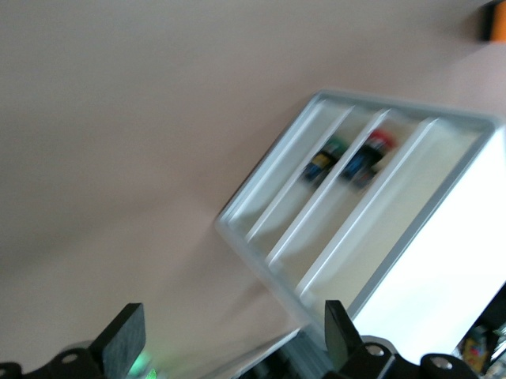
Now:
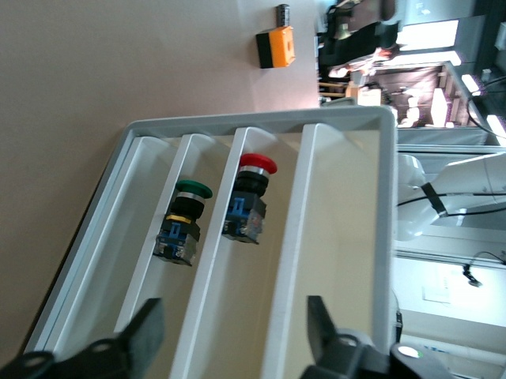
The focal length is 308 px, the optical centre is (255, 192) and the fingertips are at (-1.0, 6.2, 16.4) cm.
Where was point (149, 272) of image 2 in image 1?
[294, 187]
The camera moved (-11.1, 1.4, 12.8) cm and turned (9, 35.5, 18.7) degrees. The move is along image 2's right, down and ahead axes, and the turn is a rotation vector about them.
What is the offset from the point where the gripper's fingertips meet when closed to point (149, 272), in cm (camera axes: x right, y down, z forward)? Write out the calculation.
Match in image 1: (294, 187)
Lens distortion: small
With the camera's turn undone = (294, 187) rotated by (-9, -35.5, -18.7) degrees = (97, 260)
Shift in x = 97 - 149 = -52 px
Pixels from centre = 97 - 255 = -158 px
Depth = (focal length * move right - pixels from centre * move ahead) / shift = (308 * (-11.1) - (-158) * 12.8) / (-52) = (-3418.8 - (-2022.4)) / (-52) = -1396.4 / (-52) = 26.9 cm
Right of the camera = (x - centre x) * depth / focal length = (149 - 255) * 26.9 / 308 = -9.3 cm
Down from the camera = (y - centre y) * depth / focal length = (272 - 192) * 26.9 / 308 = 7.0 cm
Offset = (right, down, depth) - fingertips = (-9.3, 7.0, 26.9) - (-1.0, 6.2, 16.4) = (-8.3, 0.8, 10.5) cm
Would the fingertips close on that exact spot? no
